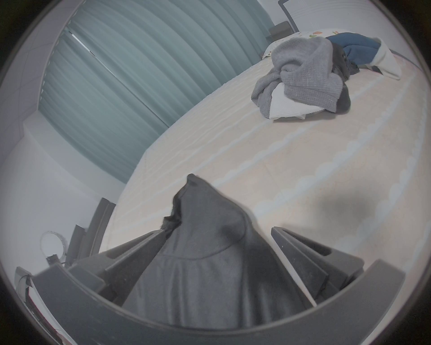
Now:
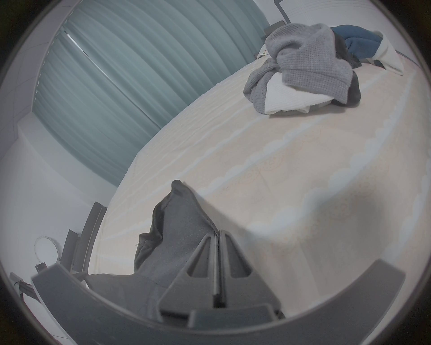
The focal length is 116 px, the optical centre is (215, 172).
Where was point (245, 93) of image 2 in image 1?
[252, 98]
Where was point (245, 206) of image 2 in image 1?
[254, 190]
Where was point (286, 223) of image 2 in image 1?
[284, 200]
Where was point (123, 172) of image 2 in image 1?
[130, 169]
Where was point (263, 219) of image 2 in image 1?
[267, 198]
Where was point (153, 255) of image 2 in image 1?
[176, 235]
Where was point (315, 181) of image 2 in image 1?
[305, 171]
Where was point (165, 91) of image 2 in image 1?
[172, 90]
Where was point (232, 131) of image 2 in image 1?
[242, 132]
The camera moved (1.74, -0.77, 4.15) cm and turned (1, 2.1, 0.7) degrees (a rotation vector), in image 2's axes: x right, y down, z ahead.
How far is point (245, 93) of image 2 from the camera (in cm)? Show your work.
Same point in image 1: (252, 98)
Lens distortion: too large to triangulate
Estimated depth ≈ 23.8 cm
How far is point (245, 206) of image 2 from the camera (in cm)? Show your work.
Same point in image 1: (254, 190)
Lens distortion: small
Without the rotation = (254, 190) rotated by (-1, -2.1, -0.7) degrees = (250, 191)
Shift in y = 191 - 206 = -15 px
Pixels from centre = 191 - 172 = 19 px
Depth = (focal length * move down - pixels from centre * move ahead) / shift = (116 * (-0.77) - 19 * 4.15) / (-15) = (-89.32 - 78.85) / (-15) = -168.17 / (-15) = 11.2 cm
